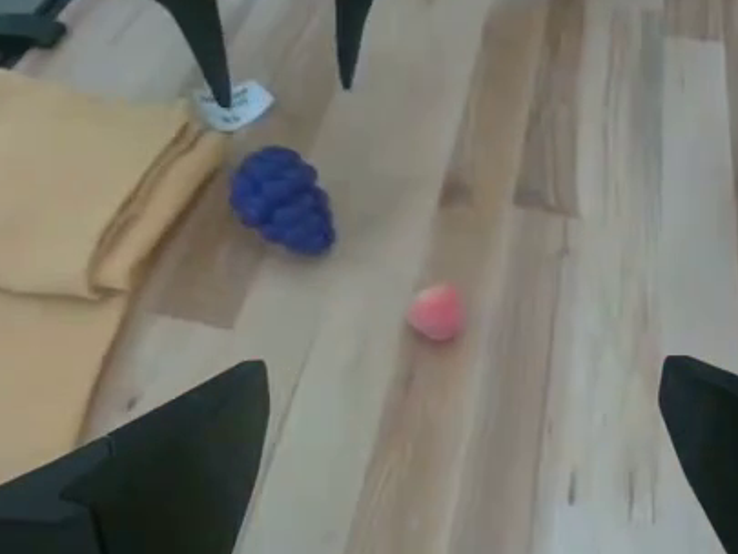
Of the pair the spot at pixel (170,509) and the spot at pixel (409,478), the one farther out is the spot at pixel (409,478).
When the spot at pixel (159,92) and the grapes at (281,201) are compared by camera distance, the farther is the spot at pixel (159,92).
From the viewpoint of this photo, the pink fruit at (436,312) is 0.289 m away.
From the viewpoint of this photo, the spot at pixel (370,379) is 0.296 m away.
